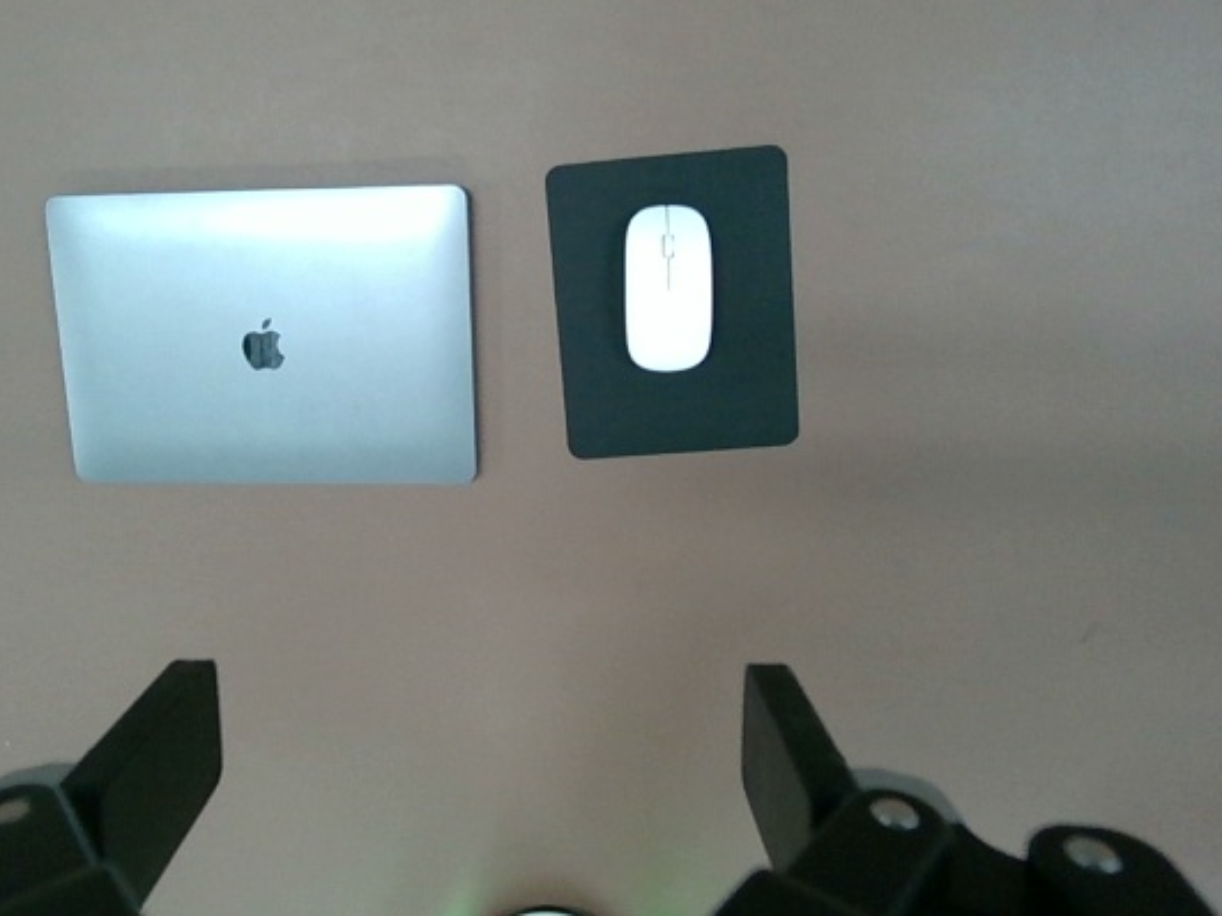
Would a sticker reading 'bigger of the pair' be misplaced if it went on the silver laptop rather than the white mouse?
No

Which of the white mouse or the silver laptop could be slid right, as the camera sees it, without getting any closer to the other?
The white mouse

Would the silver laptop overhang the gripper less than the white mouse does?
No

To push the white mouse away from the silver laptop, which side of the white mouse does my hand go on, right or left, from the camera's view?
Left

